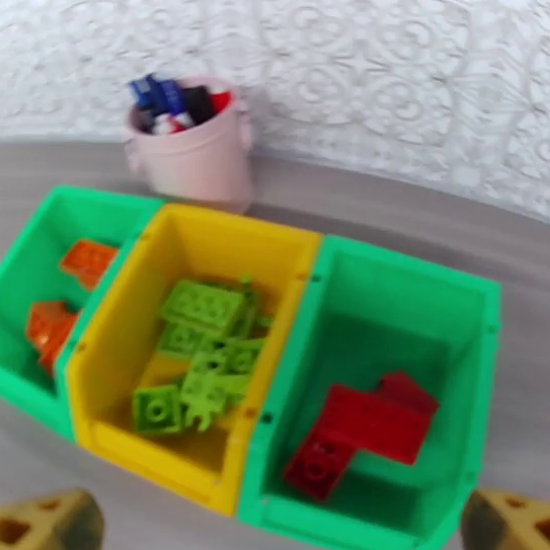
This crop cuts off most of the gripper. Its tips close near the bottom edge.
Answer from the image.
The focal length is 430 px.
What's the camera's distance to the green bin @ [482, 333]? (in centimetres) Roughly is fine.
Answer:
about 23 centimeters
Quick one: lateral offset from the jaws to the yellow bin @ [112, 344]? (in centimetres) Roughly is fine.
Answer:
11 centimeters to the left
Fingertips to the pink pen cup @ [193, 152], what's the distance? (in centimetres) Roughly is fine.
Answer:
about 27 centimeters
You're trying to reach the green bin @ [482, 333]. Move left or right?
Answer:
right
